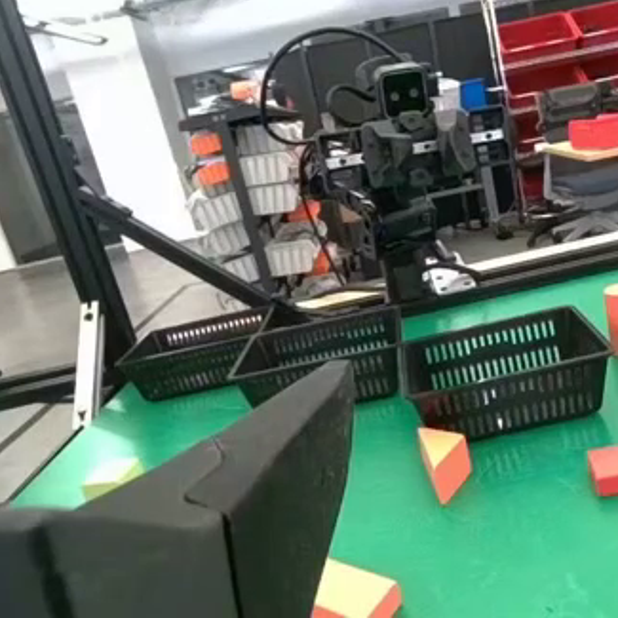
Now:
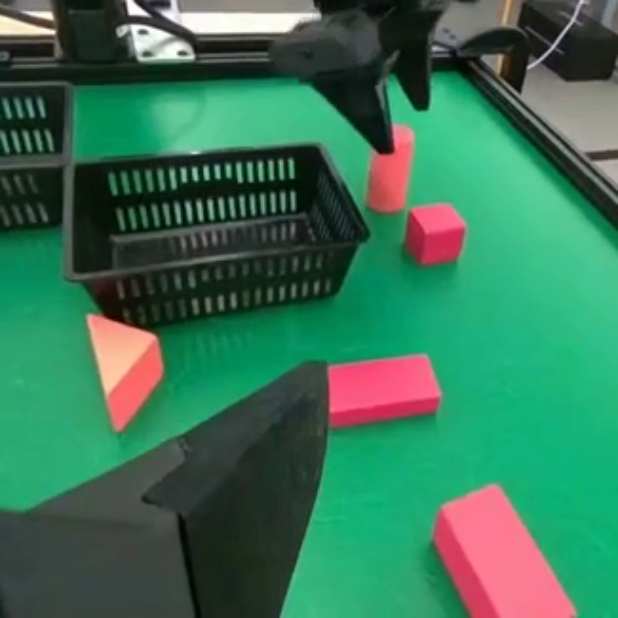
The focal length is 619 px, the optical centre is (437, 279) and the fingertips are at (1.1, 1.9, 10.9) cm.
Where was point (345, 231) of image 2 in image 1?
[595, 354]
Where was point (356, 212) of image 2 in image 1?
[601, 341]
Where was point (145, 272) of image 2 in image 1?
[452, 392]
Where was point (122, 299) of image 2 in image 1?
[440, 416]
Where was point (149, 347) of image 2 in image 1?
[459, 443]
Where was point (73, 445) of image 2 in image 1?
[412, 516]
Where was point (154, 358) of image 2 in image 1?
[463, 453]
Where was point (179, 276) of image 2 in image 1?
[476, 395]
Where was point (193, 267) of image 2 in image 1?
[483, 385]
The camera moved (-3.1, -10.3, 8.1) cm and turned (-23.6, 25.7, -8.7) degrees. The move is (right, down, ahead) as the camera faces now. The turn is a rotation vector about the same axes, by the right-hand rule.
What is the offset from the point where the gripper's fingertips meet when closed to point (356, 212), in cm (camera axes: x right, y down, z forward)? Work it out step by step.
In image 1: (601, 341)
Lens distortion: small
With the camera's turn undone = (601, 341) rotated by (23.6, -25.7, 8.7) degrees = (325, 80)
Parallax in y = 80 − 212 = -132 px
Pixels from centre = 80 − 279 = -199 px
Depth = (focal length × move down − pixels from centre × move ahead) ÷ parallax = (619 × (-10.3) − (-199) × 8.1) ÷ (-132) = (-6375.7 − (-1611.9)) ÷ (-132) = -4763.8 ÷ (-132) = 36.1 cm
Right of the camera = (x − centre x) × depth ÷ focal length = (356 − 437) × 36.1 ÷ 619 = -4.7 cm
Down from the camera = (y − centre y) × depth ÷ focal length = (212 − 279) × 36.1 ÷ 619 = -3.9 cm
From the fingertips = (right, down, depth) − fingertips = (-4.7, -3.9, 36.1) − (1.1, 1.9, 10.9) = (-5.8, -5.8, 25.2) cm
If I closed now, would that point be between the fingertips? no
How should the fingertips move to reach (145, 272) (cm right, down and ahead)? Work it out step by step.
In image 1: (452, 392)
Lens distortion: small
With the camera's turn undone = (452, 392) rotated by (23.6, -25.7, 8.7) degrees = (154, 105)
Parallax in y = 105 − 272 = -167 px
Pixels from centre = 105 − 279 = -174 px
Depth = (focal length × move down − pixels from centre × move ahead) ÷ parallax = (619 × (-10.3) − (-174) × 8.1) ÷ (-167) = (-6375.7 − (-1409.4)) ÷ (-167) = -4966.3 ÷ (-167) = 29.7 cm
Right of the camera = (x − centre x) × depth ÷ focal length = (145 − 437) × 29.7 ÷ 619 = -14.0 cm
Down from the camera = (y − centre y) × depth ÷ focal length = (272 − 279) × 29.7 ÷ 619 = -0.3 cm
From the fingertips = (right, down, depth) − fingertips = (-14.0, -0.3, 29.7) − (1.1, 1.9, 10.9) = (-15.1, -2.2, 18.8) cm
If I closed now, would that point be between the fingertips? no
